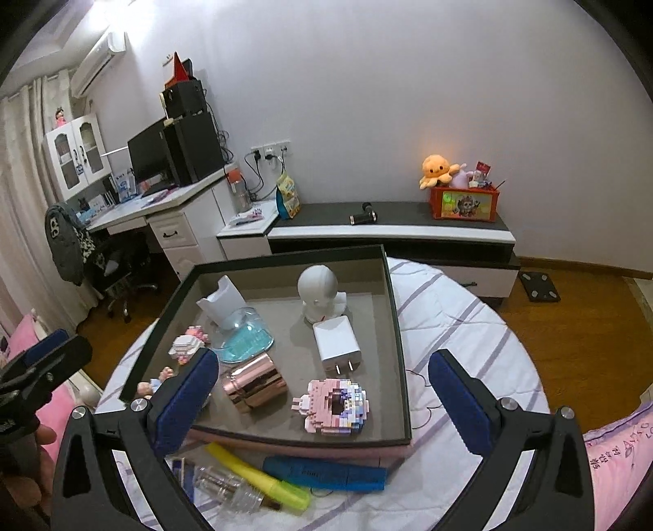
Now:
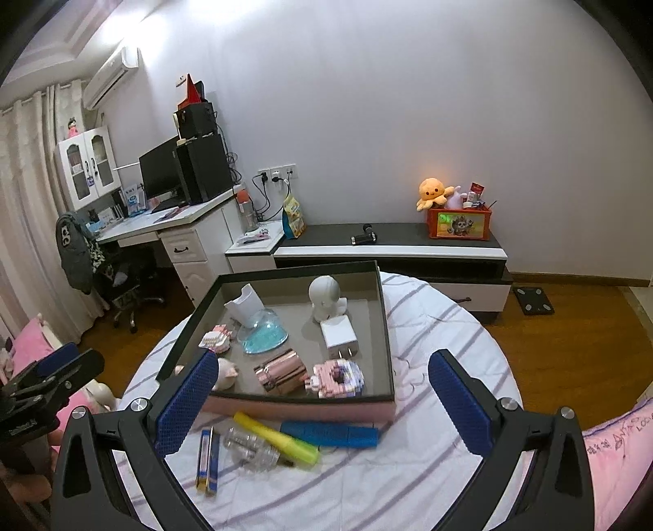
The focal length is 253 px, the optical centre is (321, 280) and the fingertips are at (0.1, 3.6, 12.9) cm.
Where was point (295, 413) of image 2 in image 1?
[281, 449]
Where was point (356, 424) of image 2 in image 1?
[357, 461]
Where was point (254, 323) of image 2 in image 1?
[233, 324]
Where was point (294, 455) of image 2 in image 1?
[280, 499]
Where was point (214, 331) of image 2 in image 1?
[186, 335]
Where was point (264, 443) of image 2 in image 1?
[244, 483]
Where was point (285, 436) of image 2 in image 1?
[268, 477]
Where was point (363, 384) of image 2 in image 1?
[367, 411]
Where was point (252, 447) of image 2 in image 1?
[230, 486]
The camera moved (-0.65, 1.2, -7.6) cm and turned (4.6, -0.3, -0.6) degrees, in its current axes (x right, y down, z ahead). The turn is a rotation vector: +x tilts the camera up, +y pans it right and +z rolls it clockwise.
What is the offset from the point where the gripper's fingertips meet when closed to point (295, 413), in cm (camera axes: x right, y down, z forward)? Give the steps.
Match in image 1: (281, 449)
Lens distortion: too large to triangulate
Estimated depth ≈ 22.7 cm
Right of the camera ≈ -2.6 cm
Down from the camera ≈ 13.3 cm
From the fingertips = (right, down, depth) - fingertips = (-2.6, 13.3, 22.7) - (0.1, 3.6, 12.9) = (-2.7, 9.7, 9.8) cm
Between the fingers? no
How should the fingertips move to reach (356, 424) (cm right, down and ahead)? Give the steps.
Match in image 1: (357, 461)
Lens distortion: too large to triangulate
Estimated depth ≈ 22.7 cm
Right of the camera ≈ 3.5 cm
Down from the camera ≈ 14.7 cm
From the fingertips = (right, down, depth) - fingertips = (3.5, 14.7, 22.7) - (0.1, 3.6, 12.9) = (3.4, 11.1, 9.8) cm
Between the fingers? no
